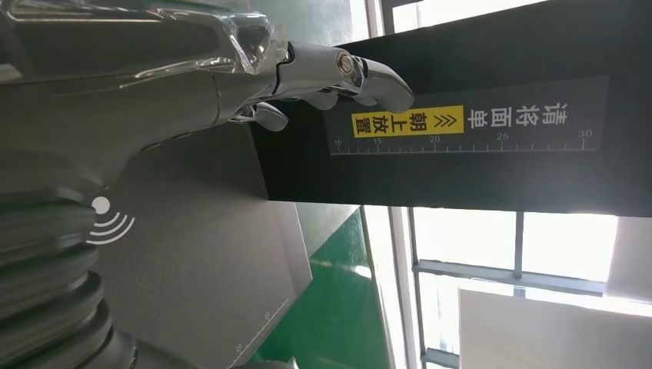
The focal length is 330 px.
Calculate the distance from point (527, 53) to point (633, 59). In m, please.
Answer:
0.047 m
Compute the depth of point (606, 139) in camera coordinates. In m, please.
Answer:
0.182 m
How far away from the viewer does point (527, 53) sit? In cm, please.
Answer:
18.4 cm
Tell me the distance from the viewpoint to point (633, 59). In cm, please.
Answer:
16.5 cm
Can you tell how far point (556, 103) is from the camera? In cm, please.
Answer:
18.6 cm
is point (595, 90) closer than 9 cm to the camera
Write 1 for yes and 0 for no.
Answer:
0
